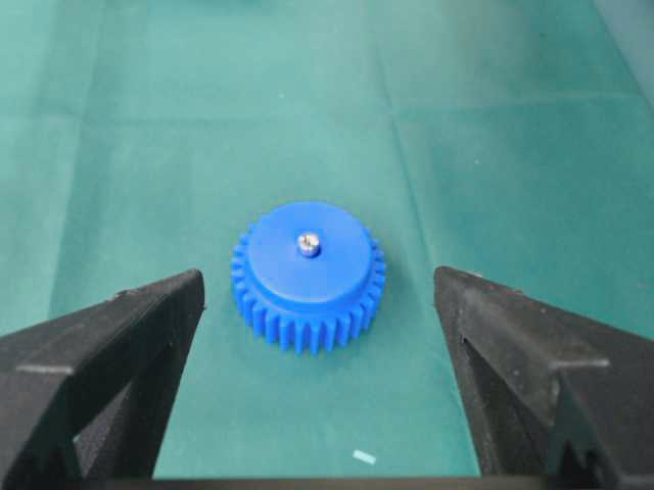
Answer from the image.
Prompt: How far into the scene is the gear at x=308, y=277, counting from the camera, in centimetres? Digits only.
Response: 37.8

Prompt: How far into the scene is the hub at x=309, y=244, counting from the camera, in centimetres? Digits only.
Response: 38.6

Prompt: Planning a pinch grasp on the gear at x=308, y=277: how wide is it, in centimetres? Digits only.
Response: 9.1

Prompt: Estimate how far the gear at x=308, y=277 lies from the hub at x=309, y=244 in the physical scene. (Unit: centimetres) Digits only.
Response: 2.0

